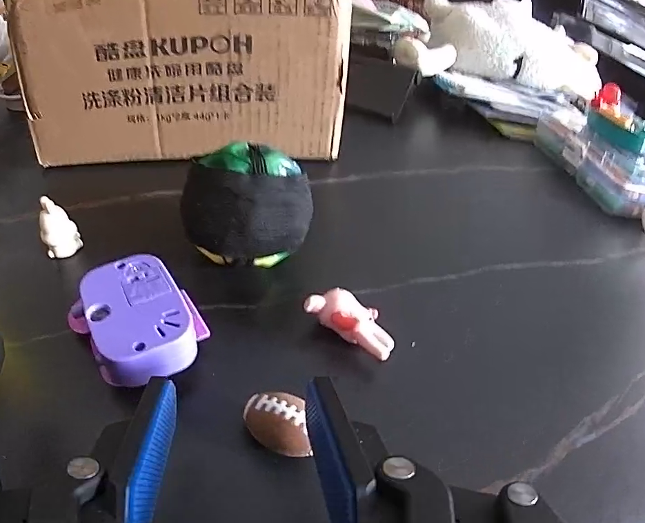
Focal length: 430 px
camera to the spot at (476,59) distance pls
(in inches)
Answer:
18.1 inches.
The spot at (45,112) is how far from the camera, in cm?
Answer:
24.5 centimetres from the camera.
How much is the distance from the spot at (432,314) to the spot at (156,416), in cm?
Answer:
It's about 14.3 centimetres.
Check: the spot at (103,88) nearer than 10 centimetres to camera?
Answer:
no
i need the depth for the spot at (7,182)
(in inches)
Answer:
Estimated at 10.2 inches.
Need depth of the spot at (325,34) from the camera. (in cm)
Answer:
About 24.6 centimetres.
